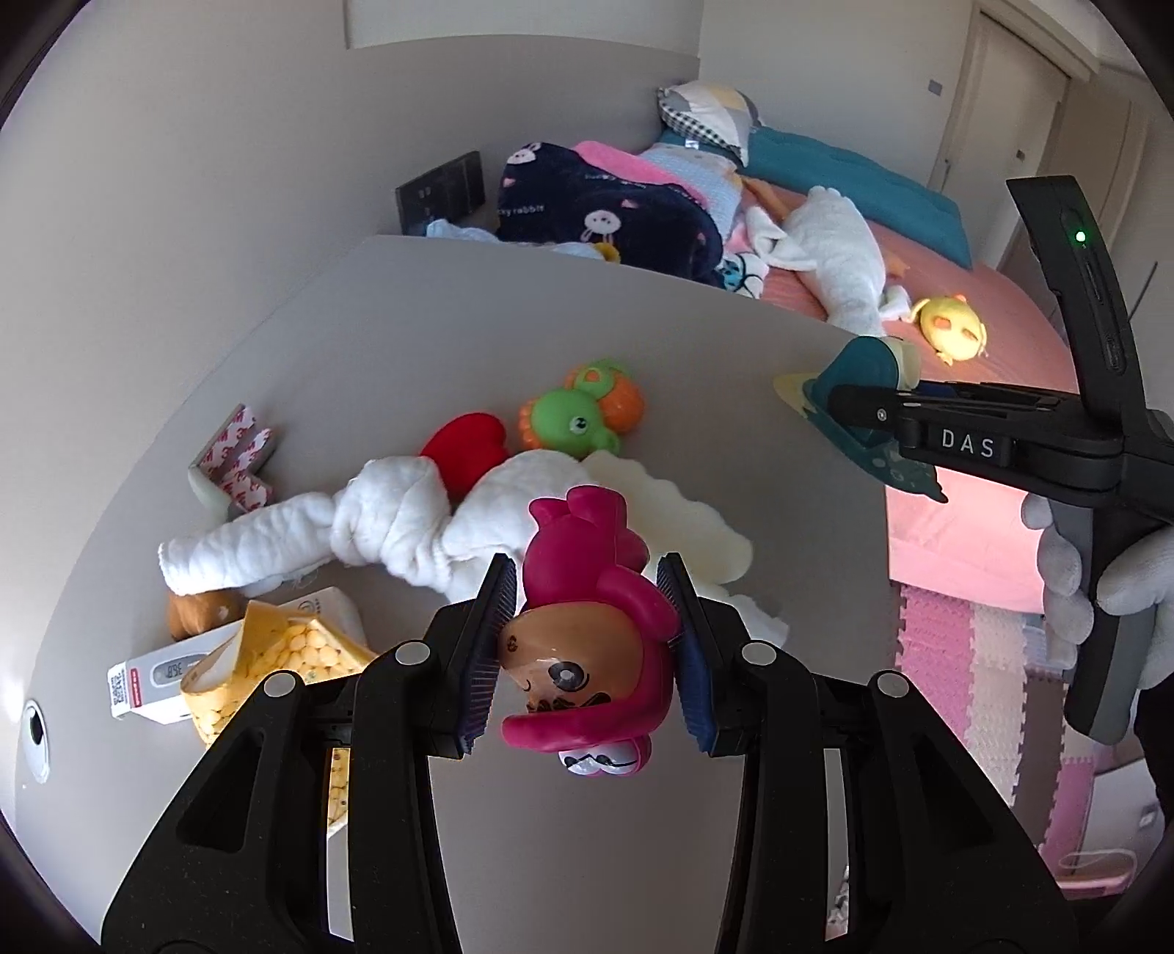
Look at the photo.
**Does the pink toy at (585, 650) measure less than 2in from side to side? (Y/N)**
Y

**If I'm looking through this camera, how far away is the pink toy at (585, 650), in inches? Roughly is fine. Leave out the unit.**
3

